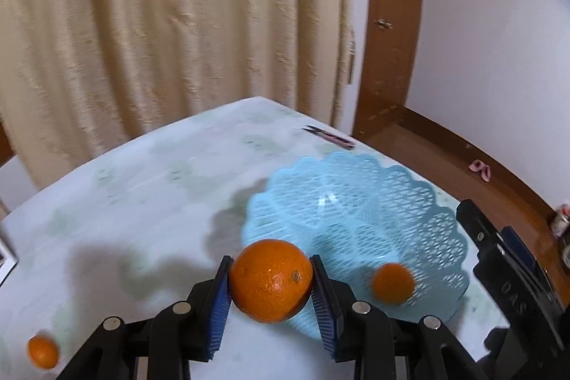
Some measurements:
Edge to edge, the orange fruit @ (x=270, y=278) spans 3.5 cm.
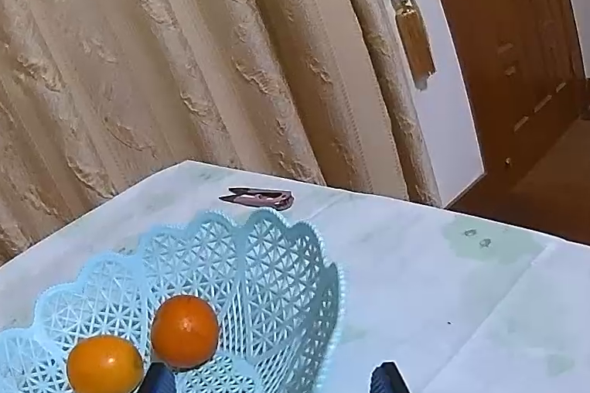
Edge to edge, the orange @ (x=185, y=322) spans 3.5 cm.
